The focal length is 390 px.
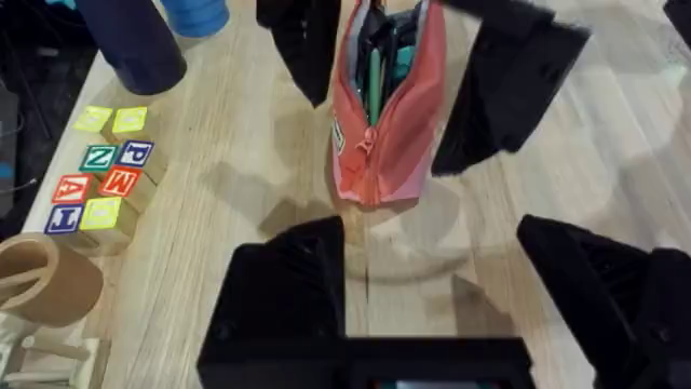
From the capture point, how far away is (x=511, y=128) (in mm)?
184

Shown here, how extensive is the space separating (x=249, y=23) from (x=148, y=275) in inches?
13.22

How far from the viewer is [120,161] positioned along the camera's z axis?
0.361 m

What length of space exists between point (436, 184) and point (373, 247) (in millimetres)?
89

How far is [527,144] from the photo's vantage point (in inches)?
15.27

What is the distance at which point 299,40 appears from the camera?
9.42 inches

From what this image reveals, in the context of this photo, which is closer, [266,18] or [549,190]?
[266,18]

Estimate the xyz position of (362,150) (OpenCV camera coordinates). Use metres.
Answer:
(0.015, -0.036, 0.297)

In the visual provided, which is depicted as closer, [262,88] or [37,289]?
[37,289]

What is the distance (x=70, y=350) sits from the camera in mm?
269

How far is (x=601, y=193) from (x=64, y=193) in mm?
480

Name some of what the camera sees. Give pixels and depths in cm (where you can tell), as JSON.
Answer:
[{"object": "blue cylinder", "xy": [197, 16], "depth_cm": 47.0}, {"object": "wooden ring", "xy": [43, 282]}, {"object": "green pen", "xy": [375, 80], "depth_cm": 38.0}]

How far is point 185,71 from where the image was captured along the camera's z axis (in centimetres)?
45.9

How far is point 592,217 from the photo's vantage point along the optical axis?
345 mm

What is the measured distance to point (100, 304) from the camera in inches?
12.81

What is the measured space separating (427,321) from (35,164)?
5.639ft

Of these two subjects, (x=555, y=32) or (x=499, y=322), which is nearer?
(x=555, y=32)

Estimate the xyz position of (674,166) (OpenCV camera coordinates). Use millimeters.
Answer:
(311, -30, 369)
